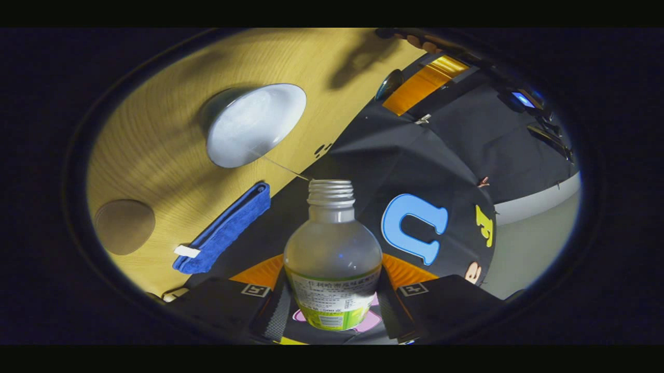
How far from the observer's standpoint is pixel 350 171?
0.569 m

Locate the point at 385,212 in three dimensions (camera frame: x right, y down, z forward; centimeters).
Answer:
(17.3, 7.9, 52.7)

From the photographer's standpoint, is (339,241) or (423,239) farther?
(423,239)

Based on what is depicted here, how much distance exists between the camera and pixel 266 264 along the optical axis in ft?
0.335

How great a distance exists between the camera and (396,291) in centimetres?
6.8

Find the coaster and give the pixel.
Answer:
(124, 227)

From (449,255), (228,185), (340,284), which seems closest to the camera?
(340,284)

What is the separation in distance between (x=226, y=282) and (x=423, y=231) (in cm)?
60.8

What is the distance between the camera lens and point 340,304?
81 millimetres

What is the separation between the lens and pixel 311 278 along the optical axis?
77 mm

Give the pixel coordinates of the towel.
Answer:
[226,228]

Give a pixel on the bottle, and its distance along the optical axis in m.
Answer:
(332,248), 0.082 m

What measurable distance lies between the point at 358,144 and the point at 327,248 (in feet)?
1.831

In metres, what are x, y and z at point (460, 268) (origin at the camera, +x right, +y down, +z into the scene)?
(0.521, 0.359, 0.450)

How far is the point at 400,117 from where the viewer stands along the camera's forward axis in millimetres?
577

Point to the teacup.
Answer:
(253,124)

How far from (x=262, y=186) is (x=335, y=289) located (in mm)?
289

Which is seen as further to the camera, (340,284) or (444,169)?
(444,169)

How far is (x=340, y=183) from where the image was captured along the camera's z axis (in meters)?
0.092

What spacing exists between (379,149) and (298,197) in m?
0.347

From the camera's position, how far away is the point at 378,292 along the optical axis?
90 millimetres
